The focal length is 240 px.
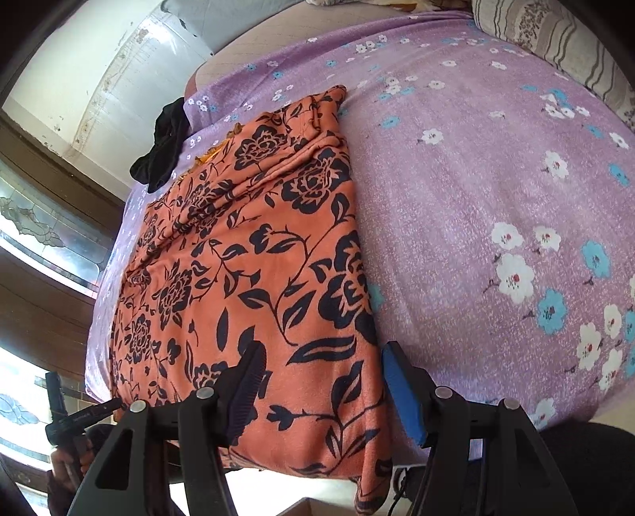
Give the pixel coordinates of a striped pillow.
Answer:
[556, 35]

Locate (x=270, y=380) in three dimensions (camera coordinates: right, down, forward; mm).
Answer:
(-34, 65, 147)

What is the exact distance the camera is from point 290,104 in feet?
0.866

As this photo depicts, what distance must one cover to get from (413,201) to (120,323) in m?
0.473

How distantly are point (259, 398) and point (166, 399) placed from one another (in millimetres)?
135

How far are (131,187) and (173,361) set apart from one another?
1452 mm

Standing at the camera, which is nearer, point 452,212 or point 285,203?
point 452,212

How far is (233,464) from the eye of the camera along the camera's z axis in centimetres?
16.2

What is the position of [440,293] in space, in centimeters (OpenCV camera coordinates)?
(6.5, 0.7, 12.2)

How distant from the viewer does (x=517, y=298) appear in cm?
9.8

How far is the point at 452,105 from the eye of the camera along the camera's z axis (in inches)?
6.77

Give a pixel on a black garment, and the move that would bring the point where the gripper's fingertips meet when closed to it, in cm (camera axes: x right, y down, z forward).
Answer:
[162, 146], offset (-49.5, -45.0, 42.4)

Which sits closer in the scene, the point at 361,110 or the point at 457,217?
the point at 457,217

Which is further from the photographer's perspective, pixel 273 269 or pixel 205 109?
pixel 205 109

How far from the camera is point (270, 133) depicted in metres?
0.272

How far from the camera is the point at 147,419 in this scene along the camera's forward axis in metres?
0.050

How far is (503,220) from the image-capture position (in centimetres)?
11.2

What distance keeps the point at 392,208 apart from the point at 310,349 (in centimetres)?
10.8

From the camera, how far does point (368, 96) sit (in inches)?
9.76
